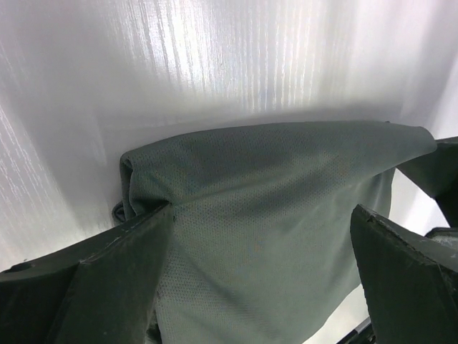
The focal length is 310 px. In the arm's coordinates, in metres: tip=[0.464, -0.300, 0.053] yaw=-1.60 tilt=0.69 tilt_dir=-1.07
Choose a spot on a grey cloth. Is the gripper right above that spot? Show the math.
Grey cloth: pixel (264, 184)
Where the gripper would land: (242, 198)
Error right in the image ≈ 0.013 m
Error up in the image ≈ 0.004 m
Image right, in the arm's axes = (cos(yaw), sin(yaw)) = (cos(-1.60), sin(-1.60)) = (-0.029, -1.000)
Image up, in the arm's axes = (-sin(yaw), cos(yaw)) = (1.000, -0.029)
Move = error right * image right + error up * image up = 0.013 * (-0.029, -1.000) + 0.004 * (1.000, -0.029) = (0.004, -0.013) m
Goal = tip + move = (0.464, -0.300) + (0.004, -0.013) = (0.468, -0.313) m
Distance to move = sqrt(0.004^2 + (-0.013)^2) = 0.014 m
Lined up (within 0.02 m)? 0.014 < 0.02, so yes
